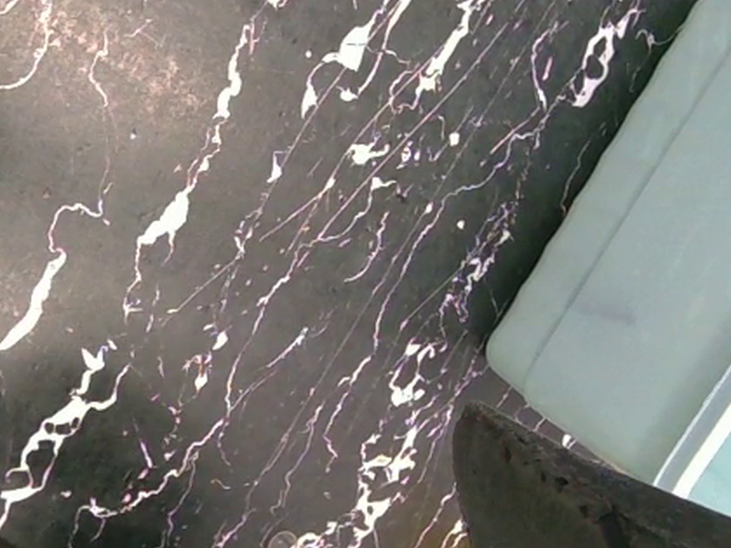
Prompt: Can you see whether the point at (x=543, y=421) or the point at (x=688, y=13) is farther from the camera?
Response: the point at (x=543, y=421)

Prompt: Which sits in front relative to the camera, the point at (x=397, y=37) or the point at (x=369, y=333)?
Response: the point at (x=397, y=37)

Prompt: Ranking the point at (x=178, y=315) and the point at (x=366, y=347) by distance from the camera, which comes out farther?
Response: the point at (x=366, y=347)

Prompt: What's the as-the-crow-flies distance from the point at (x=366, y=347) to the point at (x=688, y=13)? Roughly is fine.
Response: 257 mm

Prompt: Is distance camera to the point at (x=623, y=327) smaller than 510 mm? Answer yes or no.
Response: yes

